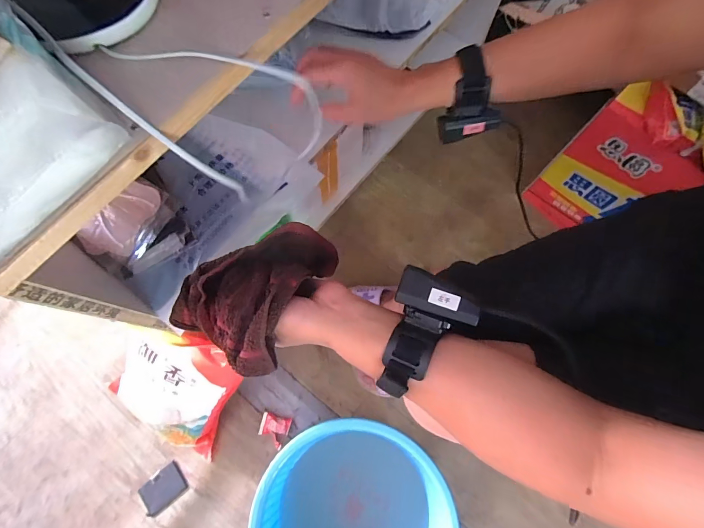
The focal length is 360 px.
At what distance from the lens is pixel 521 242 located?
3.103 feet

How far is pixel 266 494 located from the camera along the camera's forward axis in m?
0.663

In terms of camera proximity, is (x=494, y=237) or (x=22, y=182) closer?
(x=22, y=182)

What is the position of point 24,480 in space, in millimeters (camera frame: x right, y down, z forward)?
(-704, 467, 773)

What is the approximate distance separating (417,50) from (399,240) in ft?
1.508

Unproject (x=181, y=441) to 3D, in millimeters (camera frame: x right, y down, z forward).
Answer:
(-345, 360, 728)

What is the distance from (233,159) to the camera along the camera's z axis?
1.609 ft

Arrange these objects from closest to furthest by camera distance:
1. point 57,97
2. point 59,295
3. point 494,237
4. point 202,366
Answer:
point 57,97 → point 59,295 → point 202,366 → point 494,237

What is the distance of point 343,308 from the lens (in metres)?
0.306

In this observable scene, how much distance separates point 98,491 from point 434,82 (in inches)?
39.32

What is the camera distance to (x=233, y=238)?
1.510 ft

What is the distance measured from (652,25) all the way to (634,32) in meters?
0.012

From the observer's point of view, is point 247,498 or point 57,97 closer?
point 57,97

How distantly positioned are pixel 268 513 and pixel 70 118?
2.294 feet

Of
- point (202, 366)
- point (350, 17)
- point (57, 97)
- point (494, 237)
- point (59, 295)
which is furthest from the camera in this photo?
point (494, 237)

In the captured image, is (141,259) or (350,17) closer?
(141,259)

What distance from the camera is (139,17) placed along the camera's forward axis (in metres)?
0.273

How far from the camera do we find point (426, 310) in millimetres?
296

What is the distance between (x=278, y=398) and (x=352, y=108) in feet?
2.115

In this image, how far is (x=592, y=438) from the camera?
24.8cm

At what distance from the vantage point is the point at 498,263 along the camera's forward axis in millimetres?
436

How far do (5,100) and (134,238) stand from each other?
26.3 centimetres

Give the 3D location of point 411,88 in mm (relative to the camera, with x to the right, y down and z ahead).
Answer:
(65, -190, 389)
